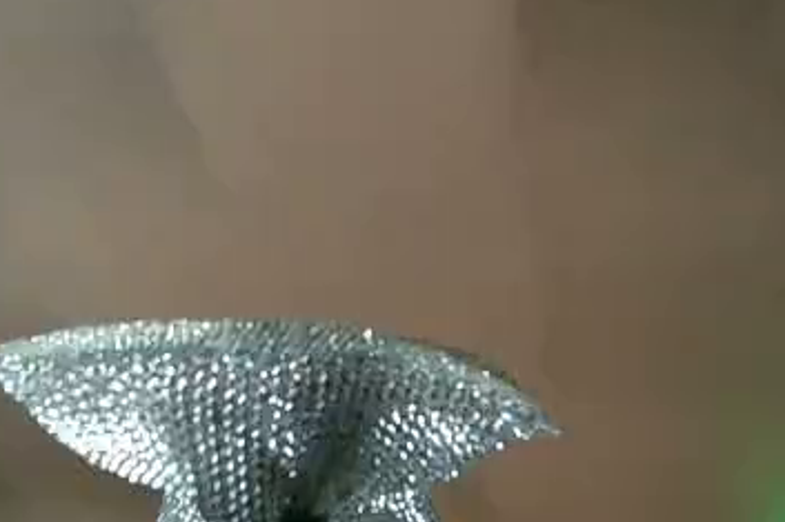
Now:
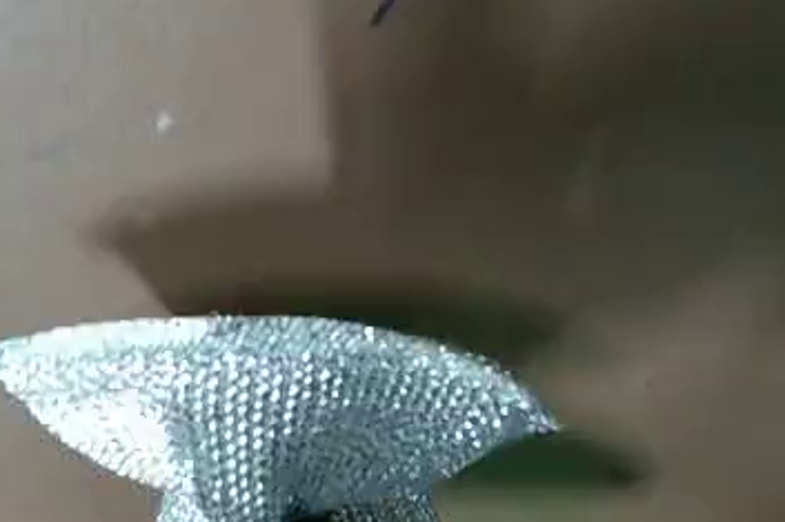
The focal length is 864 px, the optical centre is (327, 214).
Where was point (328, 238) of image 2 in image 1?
out of view
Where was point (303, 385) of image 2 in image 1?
moved
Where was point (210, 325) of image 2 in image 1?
moved
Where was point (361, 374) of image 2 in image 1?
moved
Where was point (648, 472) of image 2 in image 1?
out of view
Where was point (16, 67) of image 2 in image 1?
out of view
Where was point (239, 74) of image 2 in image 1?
out of view
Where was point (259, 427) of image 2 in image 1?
moved
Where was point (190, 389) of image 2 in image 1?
moved
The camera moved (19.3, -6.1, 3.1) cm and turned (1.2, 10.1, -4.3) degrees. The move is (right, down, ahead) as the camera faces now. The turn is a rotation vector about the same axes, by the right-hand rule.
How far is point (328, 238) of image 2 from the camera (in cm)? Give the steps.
In image 1: out of view, so can't triangulate
Estimated depth ~ 13.4 cm
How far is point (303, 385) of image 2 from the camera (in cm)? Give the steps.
In image 1: it moved, so can't triangulate
Estimated depth ~ 11.8 cm
